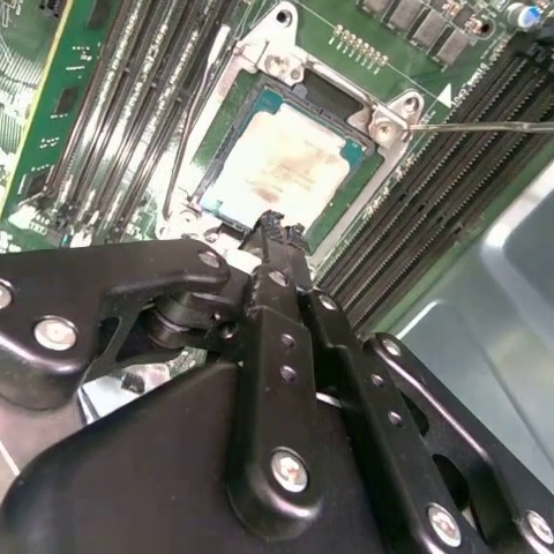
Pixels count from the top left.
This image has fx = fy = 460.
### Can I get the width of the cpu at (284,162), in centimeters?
4.3 centimeters

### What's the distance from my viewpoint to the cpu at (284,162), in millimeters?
173 millimeters

